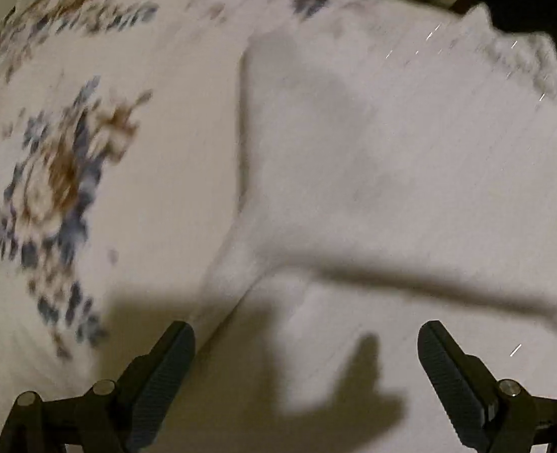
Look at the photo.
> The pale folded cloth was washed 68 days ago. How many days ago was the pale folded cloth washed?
It was washed 68 days ago.
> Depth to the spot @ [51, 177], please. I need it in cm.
23.0 cm
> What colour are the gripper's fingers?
Black or very dark grey.
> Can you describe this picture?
Two gripper fingers reach in from the bottom corners over a pale, folded piece of cloth lying on cream fabric with a blue and brown floral pattern.
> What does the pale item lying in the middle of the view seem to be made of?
It seems to be made of soft fabric.
